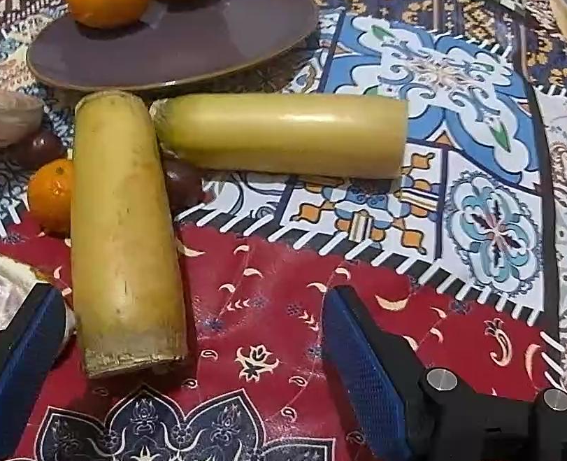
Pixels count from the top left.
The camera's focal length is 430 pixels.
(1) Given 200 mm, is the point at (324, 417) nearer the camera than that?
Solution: Yes.
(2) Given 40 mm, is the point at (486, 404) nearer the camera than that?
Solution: No.
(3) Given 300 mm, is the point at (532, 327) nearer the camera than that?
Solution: Yes.
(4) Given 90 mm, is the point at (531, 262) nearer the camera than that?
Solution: No.
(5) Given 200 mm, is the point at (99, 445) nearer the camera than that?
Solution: Yes.
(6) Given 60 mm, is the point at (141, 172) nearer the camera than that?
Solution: No.
